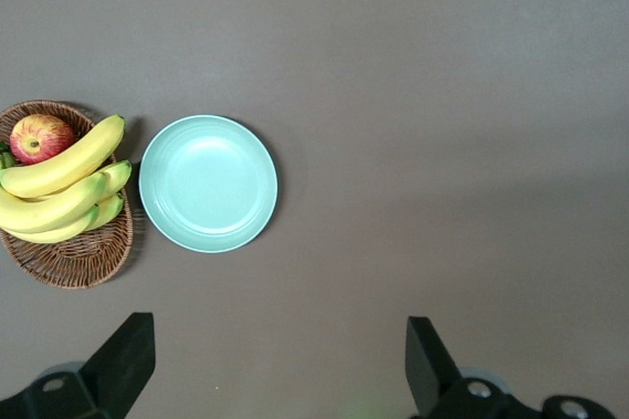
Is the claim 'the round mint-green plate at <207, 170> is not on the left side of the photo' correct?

no

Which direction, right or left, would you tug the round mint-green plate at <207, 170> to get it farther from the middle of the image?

left

